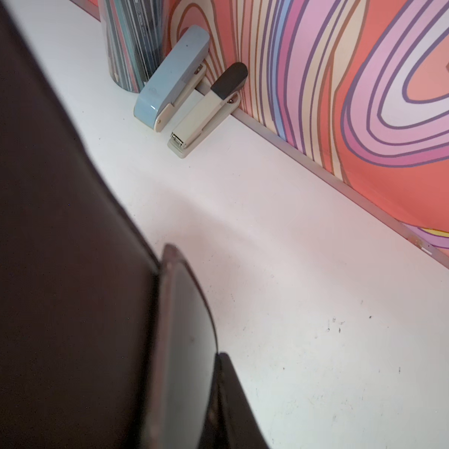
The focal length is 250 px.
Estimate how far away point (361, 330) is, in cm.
35.7
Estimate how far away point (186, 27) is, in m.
0.392
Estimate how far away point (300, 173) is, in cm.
41.1
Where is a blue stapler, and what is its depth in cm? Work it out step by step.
Location: (180, 72)
Endpoints: (142, 121), (209, 35)
Size in pixels = √((209 − 142)² + (121 − 35)²) = 109 px
Real size ≈ 15.5 cm
Distance from the camera = focal length × real size ÷ size in pixels = 250 × 15.5 ÷ 109 = 35.6 cm
